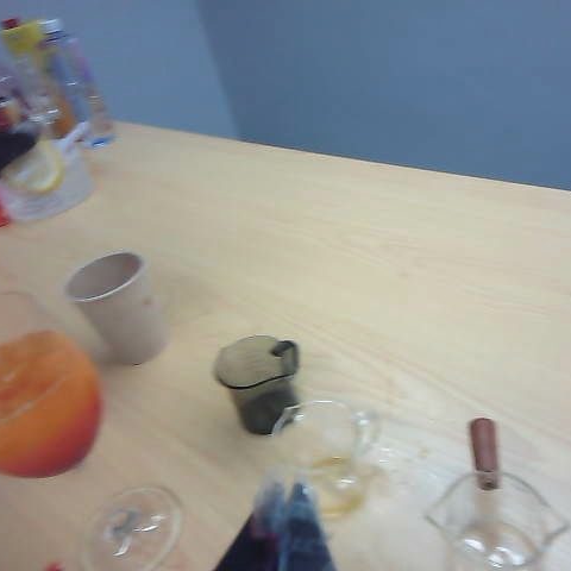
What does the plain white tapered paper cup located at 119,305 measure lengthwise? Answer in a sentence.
Physically, the plain white tapered paper cup located at 119,305 is about 0.111 meters in length.
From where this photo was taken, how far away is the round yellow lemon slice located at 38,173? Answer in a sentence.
The z-distance from the camera to the round yellow lemon slice located at 38,173 is 0.446 meters.
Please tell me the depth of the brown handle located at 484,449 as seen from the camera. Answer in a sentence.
From the viewpoint of this photo, the brown handle located at 484,449 is 0.349 meters away.
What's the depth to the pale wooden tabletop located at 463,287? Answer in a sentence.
From where the picture was taken, the pale wooden tabletop located at 463,287 is about 0.553 meters away.
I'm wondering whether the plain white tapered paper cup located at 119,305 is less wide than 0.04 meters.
no
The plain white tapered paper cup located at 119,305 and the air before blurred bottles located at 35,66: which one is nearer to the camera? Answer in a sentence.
Of the plain white tapered paper cup located at 119,305 and the air before blurred bottles located at 35,66, nearest the camera position is the plain white tapered paper cup.
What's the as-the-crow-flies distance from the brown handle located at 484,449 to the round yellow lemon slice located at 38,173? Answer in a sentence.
The brown handle located at 484,449 and the round yellow lemon slice located at 38,173 are 0.405 meters apart.
